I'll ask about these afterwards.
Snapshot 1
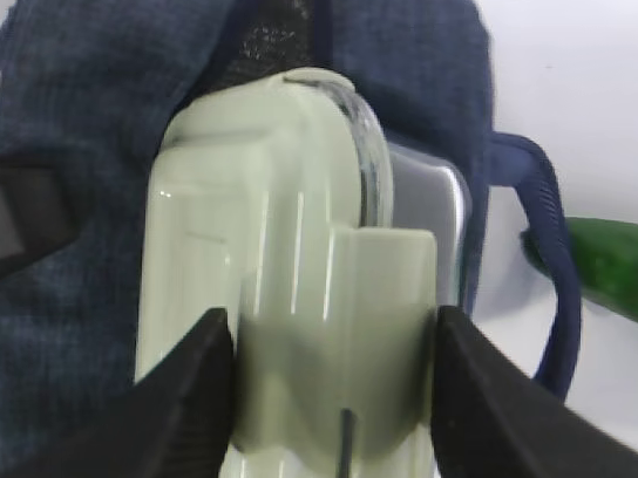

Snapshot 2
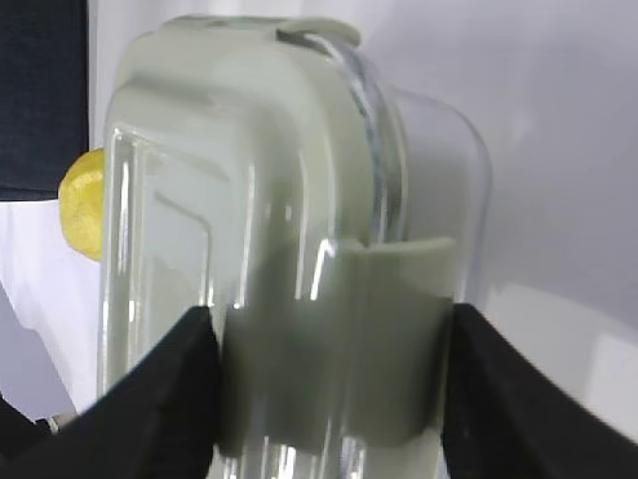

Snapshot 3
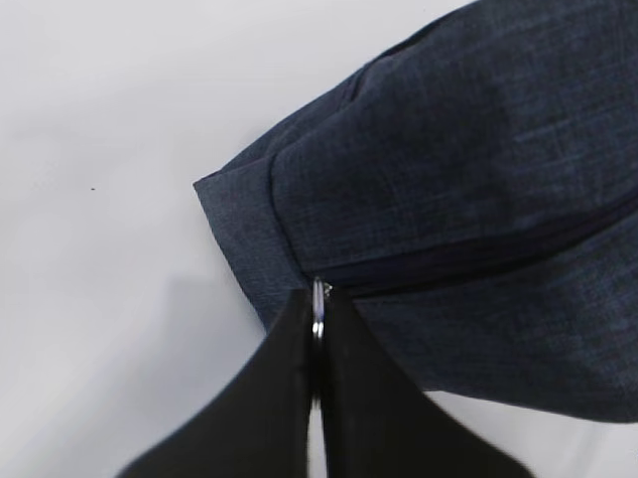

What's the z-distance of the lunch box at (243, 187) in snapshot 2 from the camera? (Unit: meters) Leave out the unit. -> 0.106
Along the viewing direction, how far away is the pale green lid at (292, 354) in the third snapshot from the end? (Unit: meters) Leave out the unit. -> 0.104
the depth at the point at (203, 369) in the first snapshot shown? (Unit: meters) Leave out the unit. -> 0.095
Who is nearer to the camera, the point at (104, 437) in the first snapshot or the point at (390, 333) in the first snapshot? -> point at (104, 437) in the first snapshot
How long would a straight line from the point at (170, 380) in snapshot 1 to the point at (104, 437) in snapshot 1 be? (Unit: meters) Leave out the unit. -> 0.016
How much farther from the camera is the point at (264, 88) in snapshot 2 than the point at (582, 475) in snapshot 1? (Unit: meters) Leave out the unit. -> 0.043
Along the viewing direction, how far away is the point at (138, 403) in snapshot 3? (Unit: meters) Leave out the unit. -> 0.213
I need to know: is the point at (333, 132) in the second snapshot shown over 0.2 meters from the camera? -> no
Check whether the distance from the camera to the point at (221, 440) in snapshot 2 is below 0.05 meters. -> no
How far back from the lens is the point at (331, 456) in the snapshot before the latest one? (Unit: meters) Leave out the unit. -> 0.109
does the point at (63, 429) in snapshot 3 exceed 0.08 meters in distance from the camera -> yes
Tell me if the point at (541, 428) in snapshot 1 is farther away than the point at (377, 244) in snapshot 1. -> no
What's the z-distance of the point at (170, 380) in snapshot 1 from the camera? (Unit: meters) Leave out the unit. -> 0.091
